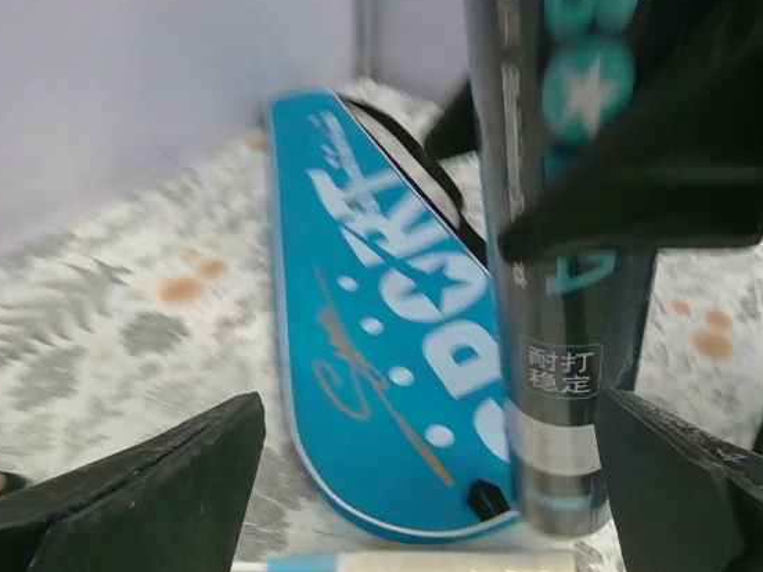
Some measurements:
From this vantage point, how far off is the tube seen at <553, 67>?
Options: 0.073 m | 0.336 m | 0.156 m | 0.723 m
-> 0.156 m
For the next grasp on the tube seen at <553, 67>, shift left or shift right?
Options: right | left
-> right
